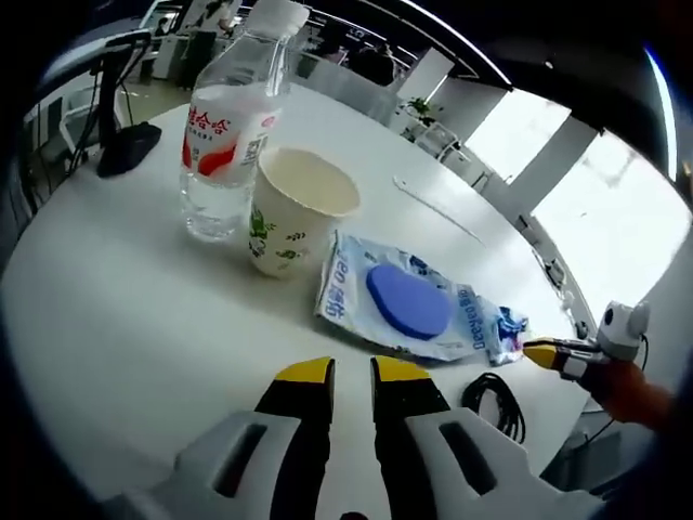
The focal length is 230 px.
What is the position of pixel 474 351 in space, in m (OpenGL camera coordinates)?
(0.134, -0.103, -0.212)

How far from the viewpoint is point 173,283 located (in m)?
0.122

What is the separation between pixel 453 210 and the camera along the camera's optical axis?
53.6 cm

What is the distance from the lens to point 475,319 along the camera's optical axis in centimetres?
23.8

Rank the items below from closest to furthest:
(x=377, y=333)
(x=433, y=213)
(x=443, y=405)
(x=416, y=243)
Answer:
1. (x=443, y=405)
2. (x=377, y=333)
3. (x=416, y=243)
4. (x=433, y=213)

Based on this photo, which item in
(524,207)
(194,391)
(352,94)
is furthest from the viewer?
(524,207)

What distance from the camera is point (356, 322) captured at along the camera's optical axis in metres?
0.170

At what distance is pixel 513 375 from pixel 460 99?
19.610ft

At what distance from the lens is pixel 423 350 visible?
18.5 centimetres

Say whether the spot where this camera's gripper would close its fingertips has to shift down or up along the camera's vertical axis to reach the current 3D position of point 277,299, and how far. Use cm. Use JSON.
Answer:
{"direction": "up", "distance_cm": 2.0}

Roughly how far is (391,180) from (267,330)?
38.0 centimetres

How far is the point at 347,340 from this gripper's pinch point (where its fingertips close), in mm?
47

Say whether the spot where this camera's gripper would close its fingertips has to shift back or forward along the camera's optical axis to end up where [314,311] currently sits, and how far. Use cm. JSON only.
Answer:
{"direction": "forward", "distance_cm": 4.7}

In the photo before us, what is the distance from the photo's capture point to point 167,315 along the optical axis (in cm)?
10.7

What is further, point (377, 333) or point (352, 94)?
point (352, 94)

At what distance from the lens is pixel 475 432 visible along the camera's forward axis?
45 millimetres

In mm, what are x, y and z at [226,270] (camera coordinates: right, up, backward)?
(-94, -9, -152)

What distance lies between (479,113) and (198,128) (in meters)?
5.199

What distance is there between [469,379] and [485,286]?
217 mm

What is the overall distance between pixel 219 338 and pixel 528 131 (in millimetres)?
4209

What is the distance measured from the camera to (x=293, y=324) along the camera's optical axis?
15.6cm

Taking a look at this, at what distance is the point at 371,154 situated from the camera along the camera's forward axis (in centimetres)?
48.6

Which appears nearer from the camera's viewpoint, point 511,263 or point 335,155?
point 335,155

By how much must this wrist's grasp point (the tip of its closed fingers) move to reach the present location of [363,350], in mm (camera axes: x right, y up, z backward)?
(10, -22, -46)

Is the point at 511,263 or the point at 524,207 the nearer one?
the point at 511,263

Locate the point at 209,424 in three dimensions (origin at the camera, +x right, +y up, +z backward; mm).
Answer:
(-81, -93, -83)

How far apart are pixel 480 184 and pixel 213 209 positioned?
334.6cm
